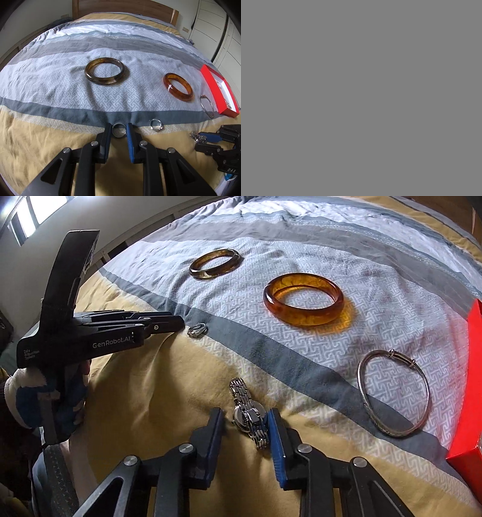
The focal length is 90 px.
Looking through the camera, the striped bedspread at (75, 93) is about 13 centimetres away.
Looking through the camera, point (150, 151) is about 7 centimetres away.
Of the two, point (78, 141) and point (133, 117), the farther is point (133, 117).
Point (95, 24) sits 53 centimetres from the camera.
